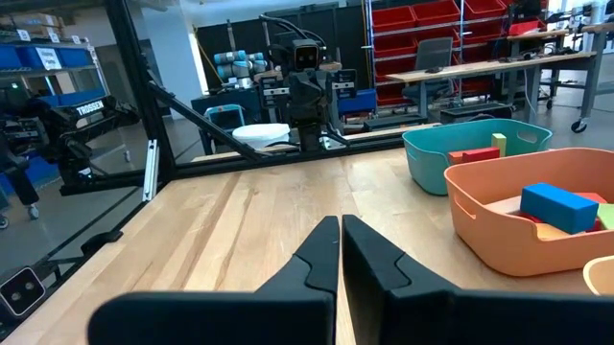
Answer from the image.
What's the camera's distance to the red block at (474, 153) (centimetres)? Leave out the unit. 52.2
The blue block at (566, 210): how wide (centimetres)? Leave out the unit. 4.0
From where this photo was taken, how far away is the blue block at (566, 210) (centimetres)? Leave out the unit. 31.3
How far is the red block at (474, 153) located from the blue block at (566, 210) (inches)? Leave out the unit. 8.7
